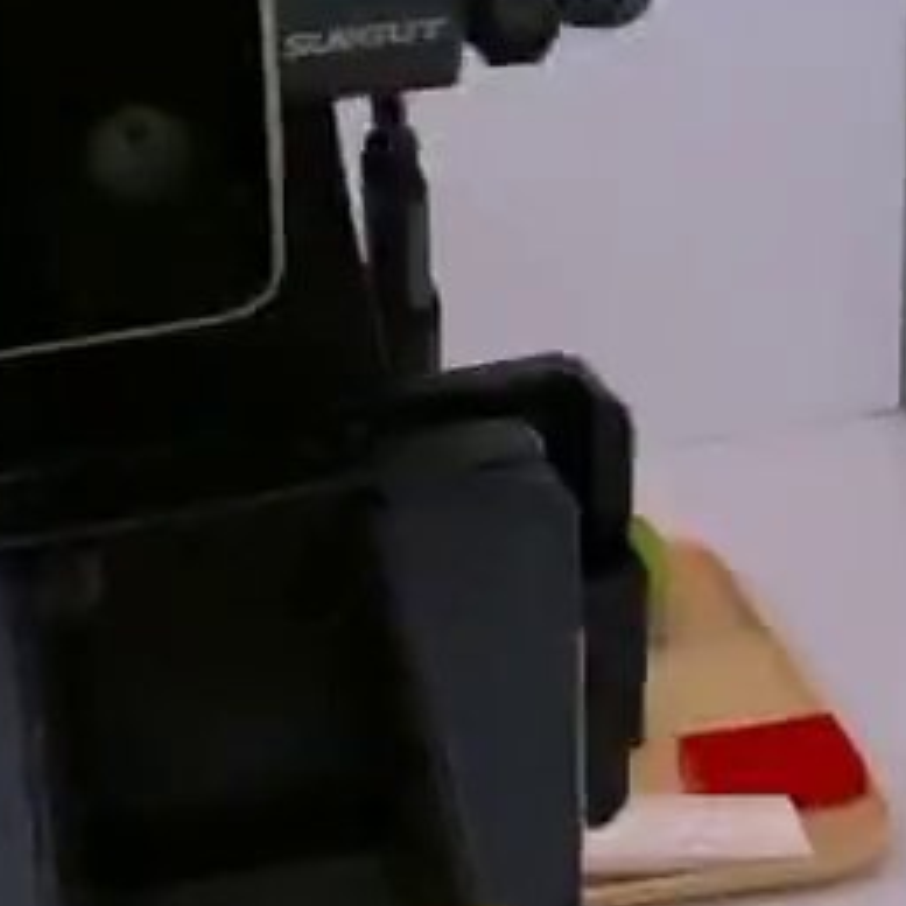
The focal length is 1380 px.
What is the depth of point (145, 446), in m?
0.15
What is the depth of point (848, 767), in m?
0.53
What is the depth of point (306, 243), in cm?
14.5
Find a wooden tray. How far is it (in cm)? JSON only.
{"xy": [722, 669], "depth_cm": 63.3}
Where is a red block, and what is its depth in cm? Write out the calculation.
Position in the image: (809, 760)
Edges: (680, 760), (862, 760)
Size in the image = 862 - 680 = 182 px
Real size ≈ 6.9 cm
Depth = focal length * real size / size in the image = 1380 * 6.9 / 182 = 52.3 cm
